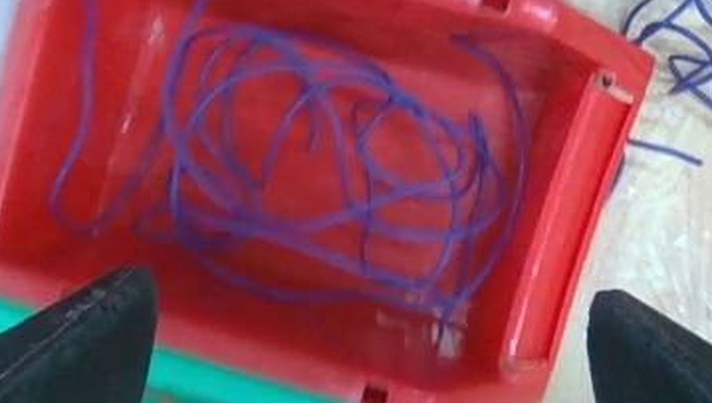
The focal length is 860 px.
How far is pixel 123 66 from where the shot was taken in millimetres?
304

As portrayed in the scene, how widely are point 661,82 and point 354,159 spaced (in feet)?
0.365

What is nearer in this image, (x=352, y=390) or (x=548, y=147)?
(x=352, y=390)

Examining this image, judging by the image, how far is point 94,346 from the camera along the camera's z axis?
12.2cm

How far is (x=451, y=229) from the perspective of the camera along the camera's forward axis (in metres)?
0.306

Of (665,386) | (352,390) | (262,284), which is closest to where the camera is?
(665,386)

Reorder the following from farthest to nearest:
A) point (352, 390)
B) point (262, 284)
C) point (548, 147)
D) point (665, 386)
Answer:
point (262, 284), point (548, 147), point (352, 390), point (665, 386)

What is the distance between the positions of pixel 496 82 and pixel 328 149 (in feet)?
0.210

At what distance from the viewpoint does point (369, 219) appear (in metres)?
0.309

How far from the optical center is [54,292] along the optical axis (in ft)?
0.790

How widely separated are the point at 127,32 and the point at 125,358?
18.7 centimetres

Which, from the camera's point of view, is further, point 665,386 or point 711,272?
point 711,272

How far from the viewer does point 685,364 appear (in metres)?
0.104

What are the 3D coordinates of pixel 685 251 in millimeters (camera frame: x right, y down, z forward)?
(118, 18, 305)

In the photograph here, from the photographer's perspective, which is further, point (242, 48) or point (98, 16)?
point (242, 48)

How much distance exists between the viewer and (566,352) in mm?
315

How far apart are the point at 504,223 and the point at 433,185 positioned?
28 millimetres

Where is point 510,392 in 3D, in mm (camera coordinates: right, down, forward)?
(48, 59, 265)

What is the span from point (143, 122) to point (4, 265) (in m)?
0.085

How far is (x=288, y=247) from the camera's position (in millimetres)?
312

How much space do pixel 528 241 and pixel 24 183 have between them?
0.496 ft

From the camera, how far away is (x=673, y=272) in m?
0.307

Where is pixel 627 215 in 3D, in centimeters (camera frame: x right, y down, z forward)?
(9.7, 0.5, 30.5)
